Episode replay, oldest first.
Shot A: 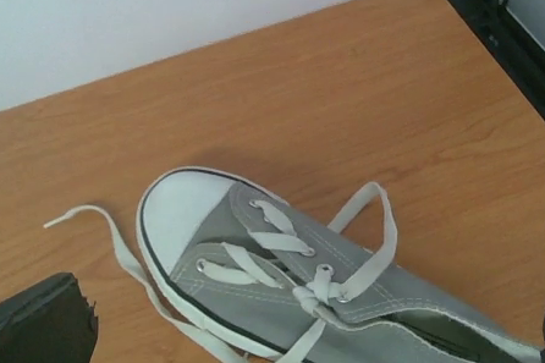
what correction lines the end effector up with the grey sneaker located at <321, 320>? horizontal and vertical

3 millimetres to the right and 123 millimetres down to line up with the grey sneaker located at <321, 320>.

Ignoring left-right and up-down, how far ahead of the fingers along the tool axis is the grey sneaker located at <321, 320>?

107 millimetres or so.

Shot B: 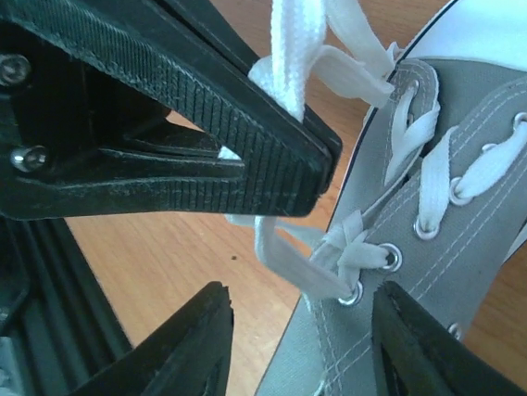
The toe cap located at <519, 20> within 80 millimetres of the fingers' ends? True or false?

false

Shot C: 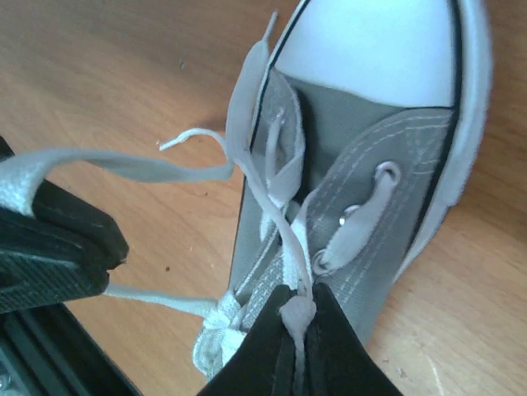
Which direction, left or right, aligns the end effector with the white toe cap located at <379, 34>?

Right.

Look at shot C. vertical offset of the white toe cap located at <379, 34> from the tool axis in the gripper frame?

I'd say 61 millimetres up.

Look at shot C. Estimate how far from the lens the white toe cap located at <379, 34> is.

That's 115 millimetres.

